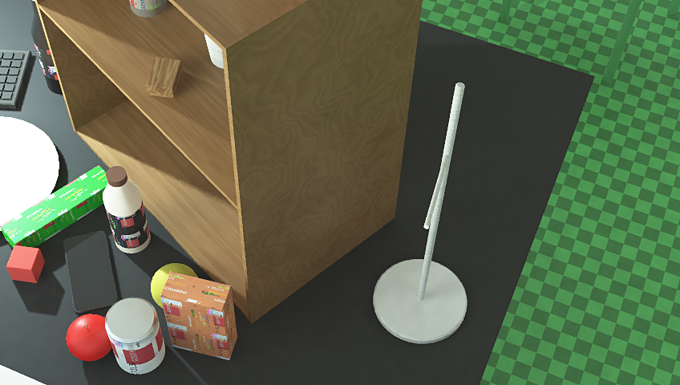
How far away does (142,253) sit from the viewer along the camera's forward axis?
1629mm

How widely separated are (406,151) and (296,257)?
1.150 ft

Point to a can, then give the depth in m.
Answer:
(135, 335), 1.421 m

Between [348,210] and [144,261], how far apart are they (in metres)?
0.347

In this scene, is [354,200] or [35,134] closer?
[354,200]

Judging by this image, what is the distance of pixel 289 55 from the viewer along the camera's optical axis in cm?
115.2

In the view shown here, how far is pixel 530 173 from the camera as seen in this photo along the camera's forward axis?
5.716 ft

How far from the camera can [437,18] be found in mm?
3132

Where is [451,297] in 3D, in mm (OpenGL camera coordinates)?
(175, -164, -1581)

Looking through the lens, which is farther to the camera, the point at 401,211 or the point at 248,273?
the point at 401,211

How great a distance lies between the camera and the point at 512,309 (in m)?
2.548

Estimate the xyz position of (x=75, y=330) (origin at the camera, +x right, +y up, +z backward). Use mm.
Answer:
(-387, -201, -1478)

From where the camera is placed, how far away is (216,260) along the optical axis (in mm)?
1616

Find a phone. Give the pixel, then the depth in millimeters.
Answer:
[90,272], 1596 millimeters

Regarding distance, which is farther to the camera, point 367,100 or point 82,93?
point 82,93

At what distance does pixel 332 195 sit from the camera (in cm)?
146.3

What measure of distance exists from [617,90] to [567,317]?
0.797 meters

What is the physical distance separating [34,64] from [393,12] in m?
0.874

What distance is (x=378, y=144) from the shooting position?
4.786ft
